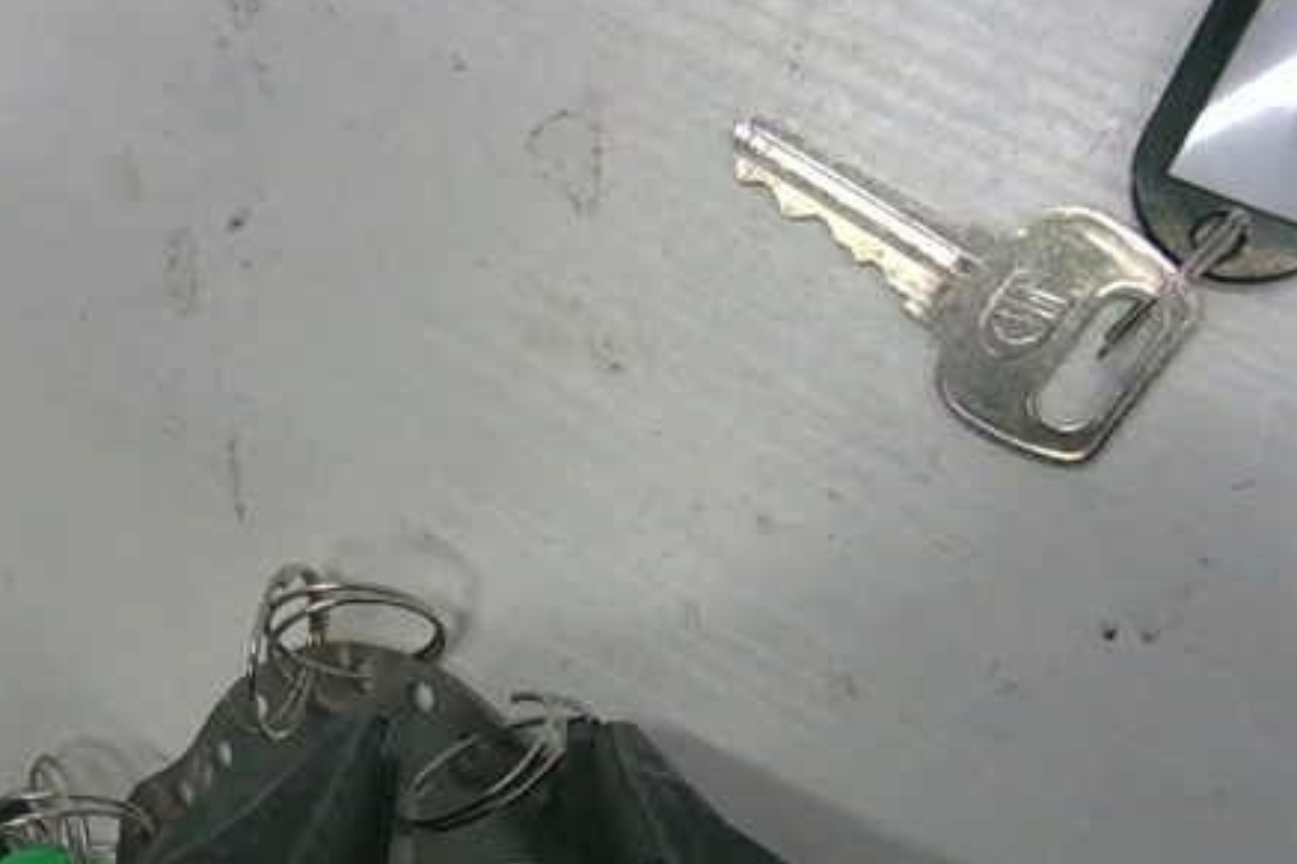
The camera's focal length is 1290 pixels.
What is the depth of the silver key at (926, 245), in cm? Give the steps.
Physical size ≈ 5.2 cm
Edges: (741, 122), (1144, 390)
Size in pixels = √((1144 - 741)² + (390 - 122)²) = 484 px
Depth = focal length × physical size / size in pixels = 1290 × 5.2 / 484 = 13.9 cm
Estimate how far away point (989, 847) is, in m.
0.144
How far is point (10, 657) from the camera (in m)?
0.201
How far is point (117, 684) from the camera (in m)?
0.192
